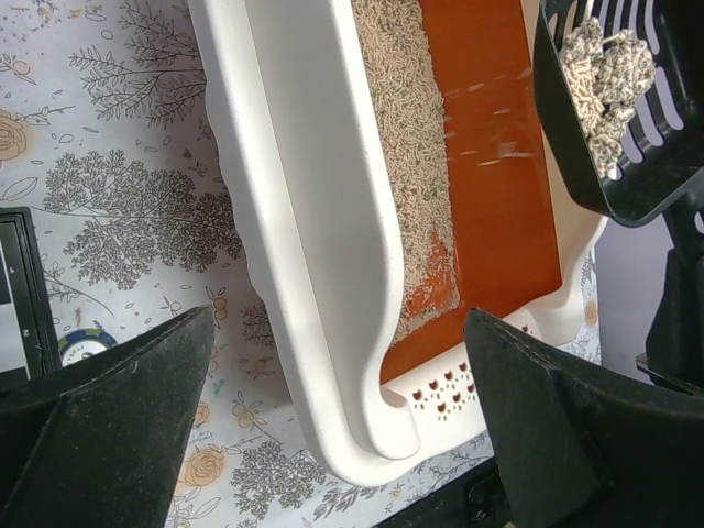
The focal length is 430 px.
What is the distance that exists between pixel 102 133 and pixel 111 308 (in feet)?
0.368

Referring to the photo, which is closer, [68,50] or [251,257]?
[251,257]

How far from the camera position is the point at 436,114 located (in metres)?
0.416

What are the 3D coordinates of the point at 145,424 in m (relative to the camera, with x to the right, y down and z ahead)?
(-0.046, 0.037, 0.100)

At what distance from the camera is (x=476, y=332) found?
0.139m

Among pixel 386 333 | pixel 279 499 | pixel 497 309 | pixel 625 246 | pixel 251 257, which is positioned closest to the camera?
pixel 386 333

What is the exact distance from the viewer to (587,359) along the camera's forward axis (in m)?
0.631

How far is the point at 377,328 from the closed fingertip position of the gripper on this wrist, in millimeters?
62

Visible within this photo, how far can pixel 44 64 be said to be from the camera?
0.840 feet

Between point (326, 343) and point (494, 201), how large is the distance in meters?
0.257

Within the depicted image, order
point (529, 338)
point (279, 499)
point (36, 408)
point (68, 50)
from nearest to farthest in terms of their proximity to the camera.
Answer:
1. point (36, 408)
2. point (529, 338)
3. point (68, 50)
4. point (279, 499)

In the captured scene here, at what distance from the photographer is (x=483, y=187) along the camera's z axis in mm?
417

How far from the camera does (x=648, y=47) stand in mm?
199

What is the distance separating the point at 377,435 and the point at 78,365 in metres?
0.177

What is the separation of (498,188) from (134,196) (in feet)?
1.023

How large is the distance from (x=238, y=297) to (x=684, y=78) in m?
0.297

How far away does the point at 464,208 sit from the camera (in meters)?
0.435

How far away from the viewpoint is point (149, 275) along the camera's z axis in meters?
0.290

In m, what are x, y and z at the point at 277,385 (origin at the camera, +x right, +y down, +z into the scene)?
(-0.052, 0.094, 0.343)

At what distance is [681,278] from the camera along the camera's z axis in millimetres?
228

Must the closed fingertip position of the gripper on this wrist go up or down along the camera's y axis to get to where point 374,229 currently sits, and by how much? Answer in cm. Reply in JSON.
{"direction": "up", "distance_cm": 3.5}

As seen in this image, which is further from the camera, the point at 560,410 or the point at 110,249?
the point at 110,249

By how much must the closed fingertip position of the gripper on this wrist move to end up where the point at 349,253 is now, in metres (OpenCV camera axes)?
(0.004, -0.025, 0.057)

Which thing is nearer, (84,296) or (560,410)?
(560,410)

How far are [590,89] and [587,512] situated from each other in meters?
0.175

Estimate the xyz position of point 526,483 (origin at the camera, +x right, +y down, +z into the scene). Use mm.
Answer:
(44, 52, 102)

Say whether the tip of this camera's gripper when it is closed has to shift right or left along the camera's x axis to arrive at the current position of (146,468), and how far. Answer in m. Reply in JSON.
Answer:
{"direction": "left", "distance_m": 0.045}
